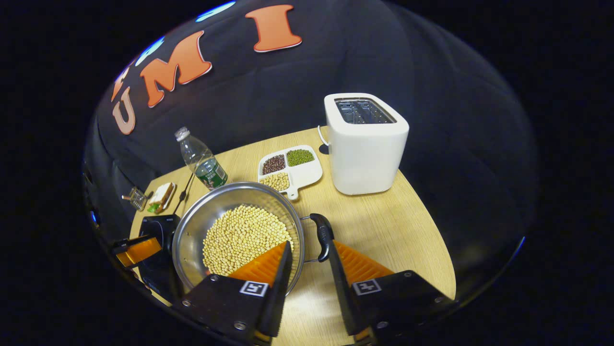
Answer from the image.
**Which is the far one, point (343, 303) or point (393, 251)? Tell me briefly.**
It would be point (393, 251).

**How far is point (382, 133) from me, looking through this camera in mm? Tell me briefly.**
The depth is 192 mm.

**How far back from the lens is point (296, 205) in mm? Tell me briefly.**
318 mm or so.

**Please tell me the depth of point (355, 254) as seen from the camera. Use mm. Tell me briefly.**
Its depth is about 112 mm.

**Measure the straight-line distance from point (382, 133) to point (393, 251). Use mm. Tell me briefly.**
Best guess: 208 mm.

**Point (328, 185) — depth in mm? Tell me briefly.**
Looks like 339 mm.

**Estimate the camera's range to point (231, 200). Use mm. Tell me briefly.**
304 mm from the camera.

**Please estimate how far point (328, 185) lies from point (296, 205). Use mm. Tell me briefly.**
84 mm

